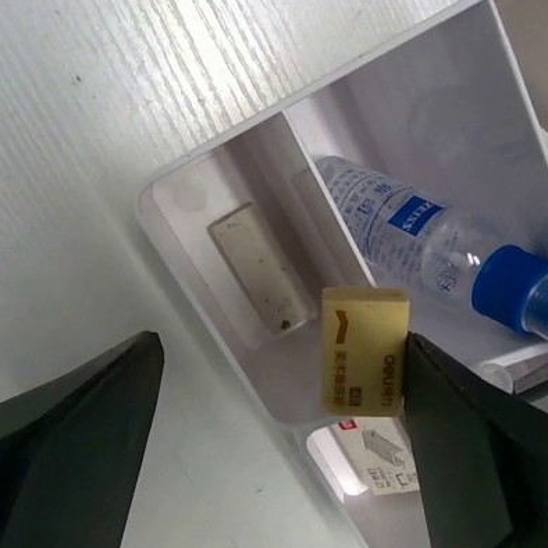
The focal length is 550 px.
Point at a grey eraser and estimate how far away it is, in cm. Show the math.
Location: (245, 269)
Endpoints: (230, 213), (294, 325)
Size in pixels = sqrt((294 - 230)^2 + (325 - 213)^2) = 129 px
Physical size: about 5.8 cm
Distance = focal length * physical size / size in pixels = 550 * 5.8 / 129 = 24.7 cm
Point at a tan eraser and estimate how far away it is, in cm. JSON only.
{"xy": [363, 348], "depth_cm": 14.2}
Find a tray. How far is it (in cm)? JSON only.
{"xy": [456, 81], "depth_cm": 15.0}
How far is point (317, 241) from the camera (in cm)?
23.5
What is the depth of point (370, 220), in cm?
18.9
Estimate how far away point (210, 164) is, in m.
0.22
